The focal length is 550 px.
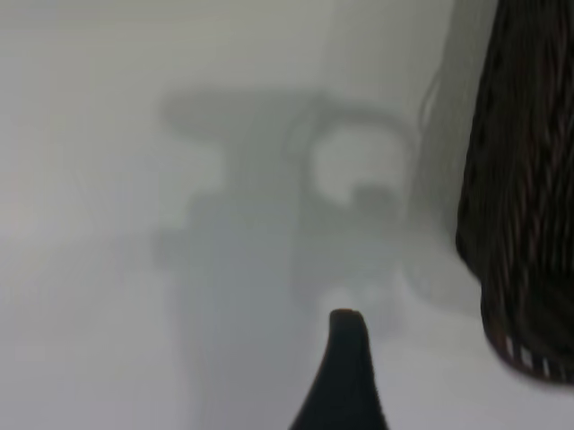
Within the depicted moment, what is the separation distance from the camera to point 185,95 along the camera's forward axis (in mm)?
317

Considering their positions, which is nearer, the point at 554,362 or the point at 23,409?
the point at 554,362

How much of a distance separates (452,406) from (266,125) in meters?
0.209

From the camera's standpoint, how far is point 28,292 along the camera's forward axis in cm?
32.8

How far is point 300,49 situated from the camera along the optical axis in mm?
316

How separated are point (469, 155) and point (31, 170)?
0.253m

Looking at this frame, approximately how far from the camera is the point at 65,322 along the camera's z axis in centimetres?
33.1

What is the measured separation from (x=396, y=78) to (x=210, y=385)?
21.6 cm

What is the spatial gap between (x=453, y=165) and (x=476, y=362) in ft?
0.406

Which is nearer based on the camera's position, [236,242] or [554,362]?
[554,362]

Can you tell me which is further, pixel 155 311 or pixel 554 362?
pixel 155 311

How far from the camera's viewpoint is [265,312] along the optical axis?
334 millimetres

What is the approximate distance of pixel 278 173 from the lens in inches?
12.76

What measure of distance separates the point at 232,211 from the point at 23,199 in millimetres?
120

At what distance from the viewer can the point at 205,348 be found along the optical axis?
1.102 feet

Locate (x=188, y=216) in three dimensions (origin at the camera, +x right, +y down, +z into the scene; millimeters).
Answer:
(-62, -3, 325)

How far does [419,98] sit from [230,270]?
0.151 metres

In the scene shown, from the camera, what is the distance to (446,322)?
0.340 m

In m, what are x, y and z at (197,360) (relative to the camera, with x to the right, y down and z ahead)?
(-0.058, 0.085, 0.337)

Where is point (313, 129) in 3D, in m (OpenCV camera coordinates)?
(0.012, -0.054, 0.322)

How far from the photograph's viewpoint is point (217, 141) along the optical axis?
0.320m
